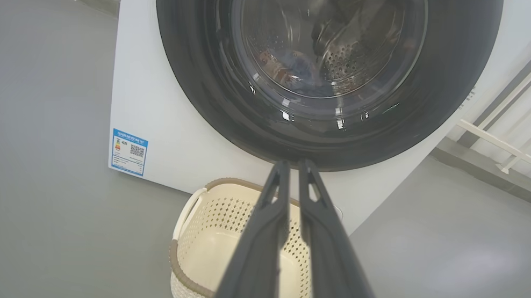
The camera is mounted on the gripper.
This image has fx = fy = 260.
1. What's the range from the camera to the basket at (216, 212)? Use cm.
56.3 cm
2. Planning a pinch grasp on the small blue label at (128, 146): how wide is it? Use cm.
7.2 cm
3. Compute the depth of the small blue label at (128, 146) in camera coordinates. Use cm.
52.3 cm
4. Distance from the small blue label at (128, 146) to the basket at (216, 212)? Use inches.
8.9 in
